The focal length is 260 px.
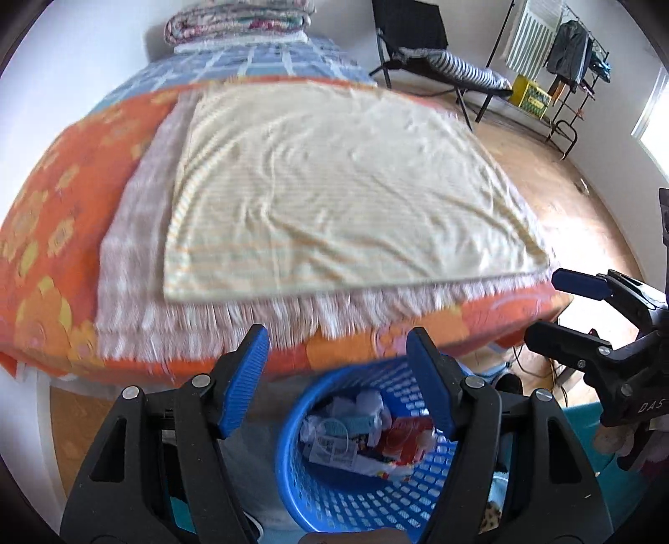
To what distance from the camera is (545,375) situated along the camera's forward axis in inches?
20.92

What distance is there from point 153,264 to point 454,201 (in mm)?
368

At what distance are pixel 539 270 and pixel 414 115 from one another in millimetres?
389

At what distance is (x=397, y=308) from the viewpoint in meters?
0.230

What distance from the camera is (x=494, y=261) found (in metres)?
0.285

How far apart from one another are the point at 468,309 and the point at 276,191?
0.244m

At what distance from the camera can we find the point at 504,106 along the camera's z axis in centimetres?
170.1

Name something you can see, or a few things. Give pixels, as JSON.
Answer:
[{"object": "orange flowered cover", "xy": [45, 250]}]

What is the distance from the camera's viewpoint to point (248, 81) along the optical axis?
0.472 metres

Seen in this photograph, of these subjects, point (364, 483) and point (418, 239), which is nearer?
point (418, 239)

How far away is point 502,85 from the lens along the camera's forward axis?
83.5 centimetres

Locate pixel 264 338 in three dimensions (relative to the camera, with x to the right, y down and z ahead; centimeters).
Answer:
(-3.3, 3.4, 11.1)

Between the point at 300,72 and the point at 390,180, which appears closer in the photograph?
the point at 390,180

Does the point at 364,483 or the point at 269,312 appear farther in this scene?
the point at 364,483

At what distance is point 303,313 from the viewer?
0.691 ft

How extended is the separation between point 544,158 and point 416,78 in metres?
1.264

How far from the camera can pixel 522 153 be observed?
1372mm

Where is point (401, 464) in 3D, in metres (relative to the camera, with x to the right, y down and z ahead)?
(0.105, 0.322, 0.313)
